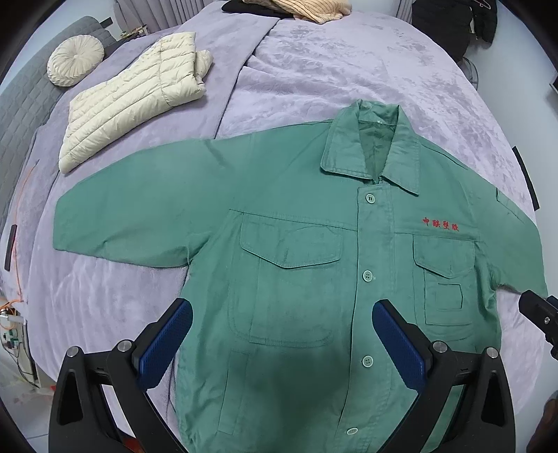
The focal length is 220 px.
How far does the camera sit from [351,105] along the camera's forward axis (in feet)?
1.075

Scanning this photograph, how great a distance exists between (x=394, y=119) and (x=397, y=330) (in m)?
0.376

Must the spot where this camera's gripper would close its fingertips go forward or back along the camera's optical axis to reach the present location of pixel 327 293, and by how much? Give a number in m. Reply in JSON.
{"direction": "forward", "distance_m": 0.132}

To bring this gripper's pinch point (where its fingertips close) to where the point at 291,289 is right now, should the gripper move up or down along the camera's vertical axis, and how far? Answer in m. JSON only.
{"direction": "down", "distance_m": 0.030}

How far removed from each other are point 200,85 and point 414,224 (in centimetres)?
45.9

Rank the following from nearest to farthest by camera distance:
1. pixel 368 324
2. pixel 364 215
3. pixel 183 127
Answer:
pixel 368 324 < pixel 364 215 < pixel 183 127

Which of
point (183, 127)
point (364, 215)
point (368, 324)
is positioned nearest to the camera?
point (368, 324)

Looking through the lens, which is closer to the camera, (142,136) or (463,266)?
(463,266)

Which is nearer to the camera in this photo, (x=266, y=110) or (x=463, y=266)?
(x=463, y=266)

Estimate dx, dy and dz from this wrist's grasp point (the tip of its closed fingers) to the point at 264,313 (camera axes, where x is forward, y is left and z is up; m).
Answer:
(0.124, 0.020, -0.058)

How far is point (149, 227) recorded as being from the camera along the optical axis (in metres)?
0.289

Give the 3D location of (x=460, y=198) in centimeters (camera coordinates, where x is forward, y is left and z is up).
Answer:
(27.8, -32.0, 7.0)

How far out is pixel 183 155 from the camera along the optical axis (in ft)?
1.036

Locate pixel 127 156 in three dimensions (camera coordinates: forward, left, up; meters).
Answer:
(0.318, 0.296, 0.158)

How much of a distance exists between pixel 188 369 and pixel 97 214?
31.2cm

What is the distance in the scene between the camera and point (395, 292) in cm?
25.8

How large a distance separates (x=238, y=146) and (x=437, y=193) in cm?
34.2

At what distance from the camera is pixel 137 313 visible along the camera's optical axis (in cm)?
24.9

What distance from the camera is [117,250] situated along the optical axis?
274 millimetres

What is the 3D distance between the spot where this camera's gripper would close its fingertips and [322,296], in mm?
146

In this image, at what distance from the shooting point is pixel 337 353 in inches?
9.18

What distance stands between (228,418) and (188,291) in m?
0.190

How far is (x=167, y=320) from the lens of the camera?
0.275 feet

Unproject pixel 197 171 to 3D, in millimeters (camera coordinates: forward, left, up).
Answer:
(308, 130, 104)

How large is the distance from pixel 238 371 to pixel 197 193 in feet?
0.832

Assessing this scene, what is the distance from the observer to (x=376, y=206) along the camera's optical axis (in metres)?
0.296

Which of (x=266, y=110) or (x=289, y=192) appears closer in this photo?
(x=289, y=192)
